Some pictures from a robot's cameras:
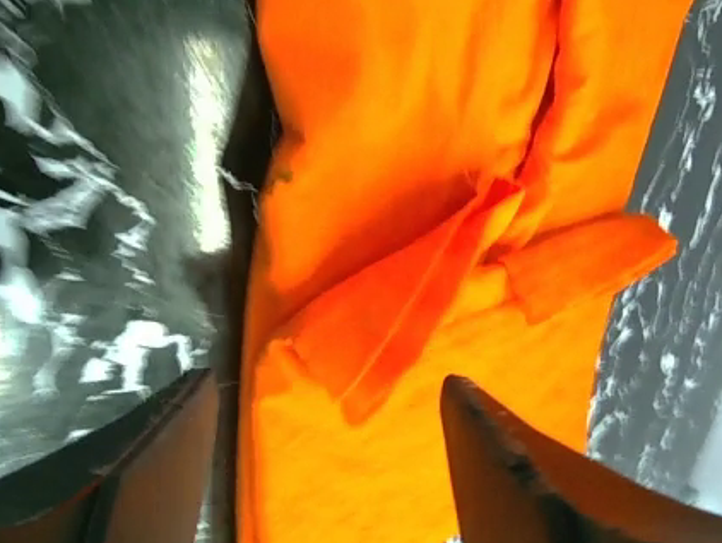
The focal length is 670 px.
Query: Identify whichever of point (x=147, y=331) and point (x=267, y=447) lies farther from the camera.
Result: Point (x=267, y=447)
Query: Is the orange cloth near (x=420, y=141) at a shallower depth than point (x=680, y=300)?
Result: Yes
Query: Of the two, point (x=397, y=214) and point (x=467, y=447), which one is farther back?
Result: Point (x=397, y=214)
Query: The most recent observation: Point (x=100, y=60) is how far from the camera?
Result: 0.146 metres
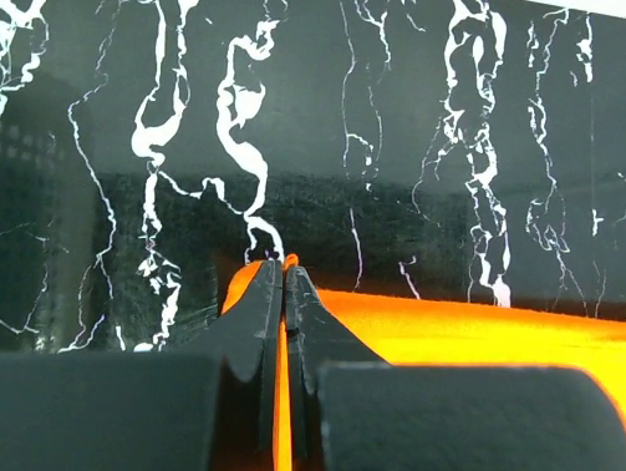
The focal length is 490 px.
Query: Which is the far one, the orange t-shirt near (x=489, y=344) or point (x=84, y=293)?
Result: The orange t-shirt near (x=489, y=344)
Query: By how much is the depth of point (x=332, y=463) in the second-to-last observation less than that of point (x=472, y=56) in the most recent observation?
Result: 0.037 metres
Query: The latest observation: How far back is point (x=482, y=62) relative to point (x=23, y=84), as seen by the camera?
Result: 0.073 metres
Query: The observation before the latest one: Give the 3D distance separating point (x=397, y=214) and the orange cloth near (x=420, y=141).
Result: 0.023 metres
